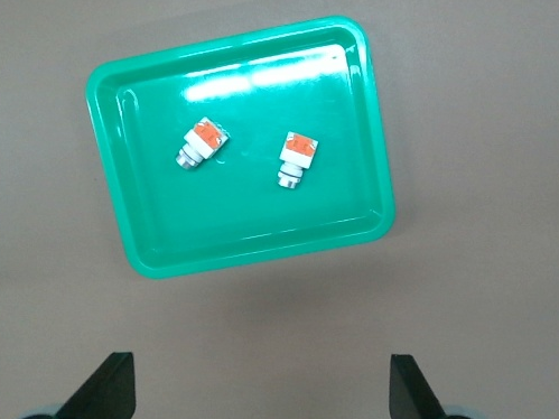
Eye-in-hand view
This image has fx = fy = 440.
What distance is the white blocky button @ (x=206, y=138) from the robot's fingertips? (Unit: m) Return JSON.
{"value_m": 0.368}
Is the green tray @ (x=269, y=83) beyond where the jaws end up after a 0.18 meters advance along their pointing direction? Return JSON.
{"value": true}
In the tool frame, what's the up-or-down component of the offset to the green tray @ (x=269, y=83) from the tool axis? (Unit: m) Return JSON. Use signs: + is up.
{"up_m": 0.170}
